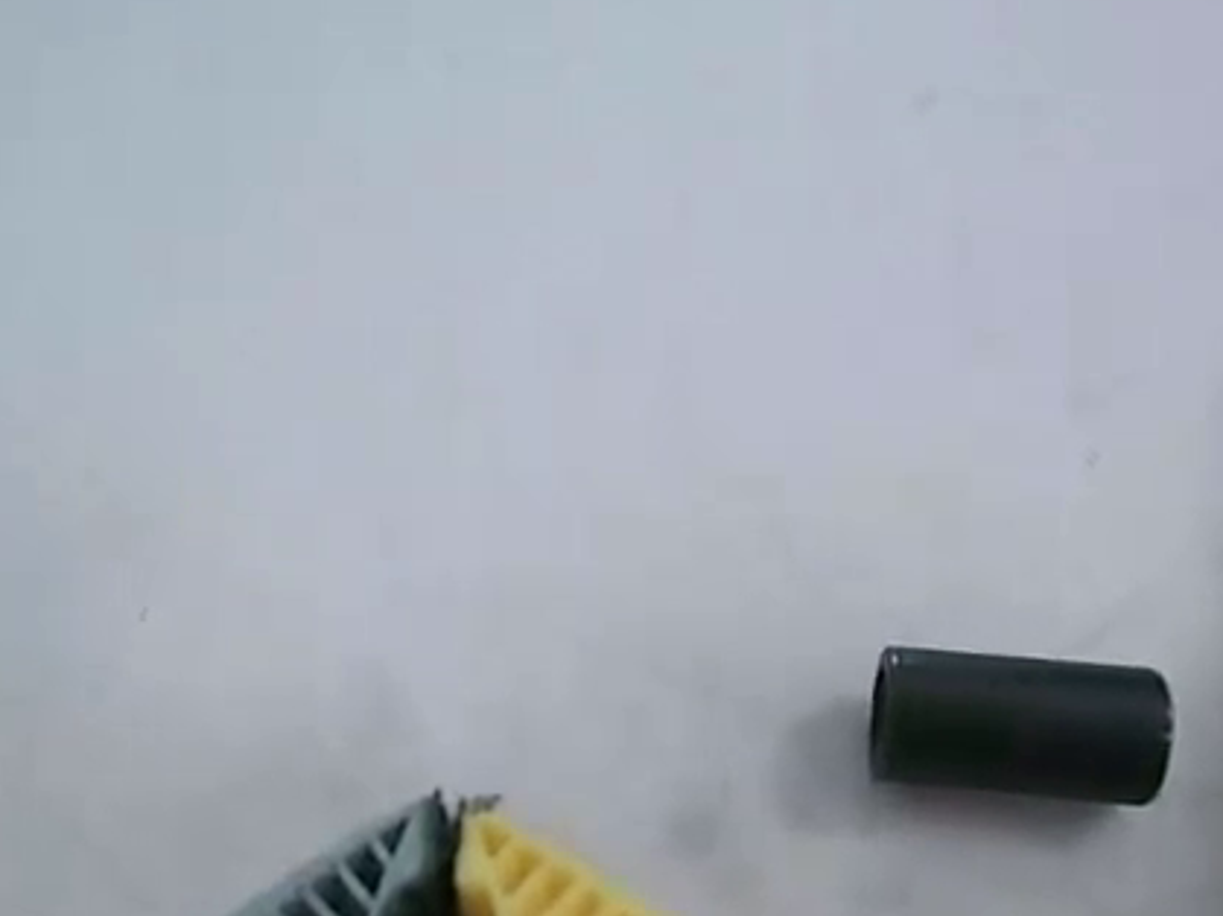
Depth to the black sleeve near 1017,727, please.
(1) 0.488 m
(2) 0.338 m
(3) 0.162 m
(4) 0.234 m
(3)
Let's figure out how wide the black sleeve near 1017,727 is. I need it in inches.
0.7 in
